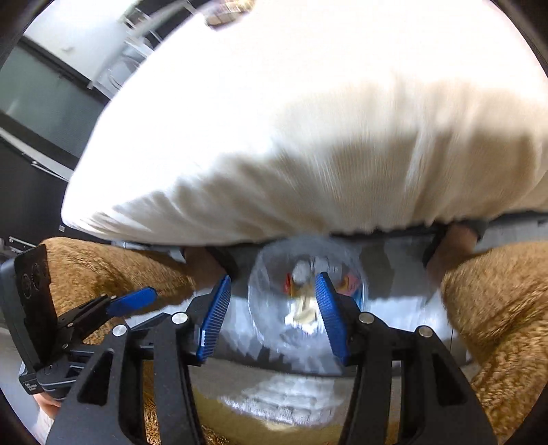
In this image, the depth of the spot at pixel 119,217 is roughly 22 centimetres.
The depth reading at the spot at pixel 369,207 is 15 centimetres.
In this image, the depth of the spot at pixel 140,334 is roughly 7 centimetres.
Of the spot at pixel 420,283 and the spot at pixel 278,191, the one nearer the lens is the spot at pixel 278,191.
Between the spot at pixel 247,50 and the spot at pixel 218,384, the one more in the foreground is the spot at pixel 247,50.
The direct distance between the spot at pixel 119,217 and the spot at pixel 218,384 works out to 32 centimetres.
